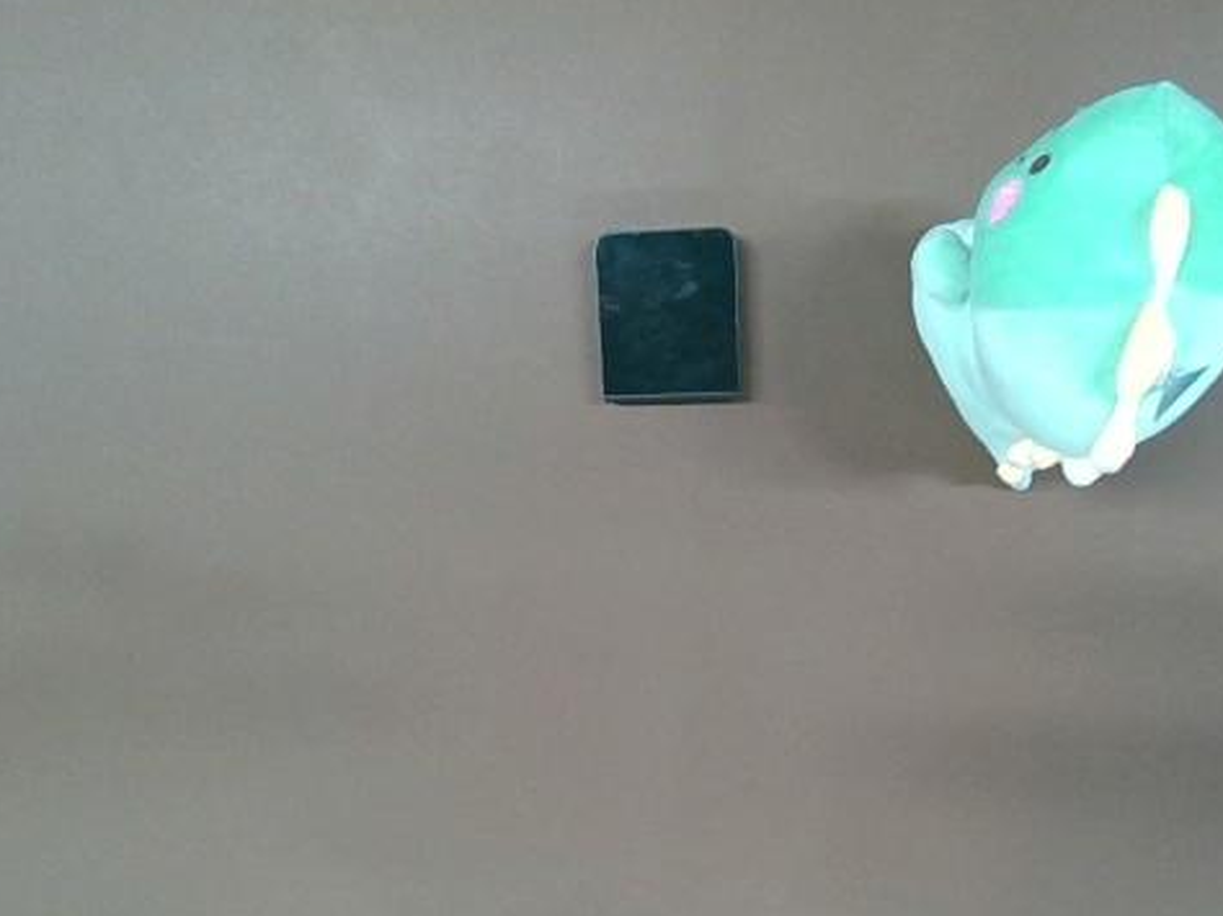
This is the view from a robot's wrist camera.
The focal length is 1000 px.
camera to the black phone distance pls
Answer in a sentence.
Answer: The range from the camera to the black phone is 514 millimetres.
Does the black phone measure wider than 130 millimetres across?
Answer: No.
